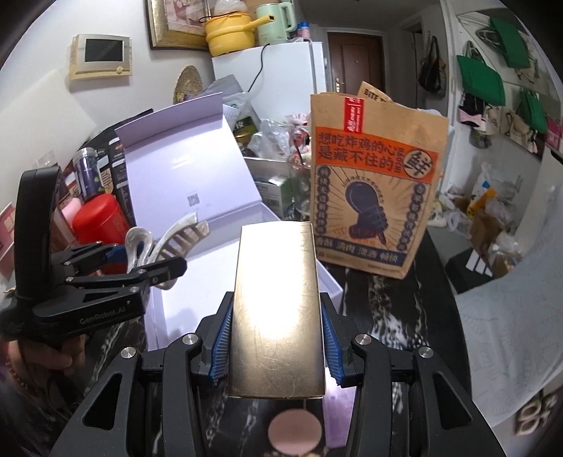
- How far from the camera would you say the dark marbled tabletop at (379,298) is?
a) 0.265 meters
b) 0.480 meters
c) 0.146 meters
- a
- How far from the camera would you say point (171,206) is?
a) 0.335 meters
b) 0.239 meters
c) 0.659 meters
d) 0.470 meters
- a
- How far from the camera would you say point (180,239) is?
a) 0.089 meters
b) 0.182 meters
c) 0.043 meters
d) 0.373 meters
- b
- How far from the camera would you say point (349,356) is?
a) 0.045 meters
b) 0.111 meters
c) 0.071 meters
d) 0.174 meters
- c
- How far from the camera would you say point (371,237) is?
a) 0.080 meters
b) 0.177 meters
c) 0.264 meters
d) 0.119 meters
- c
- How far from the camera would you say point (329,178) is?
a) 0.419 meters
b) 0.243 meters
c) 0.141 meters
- b
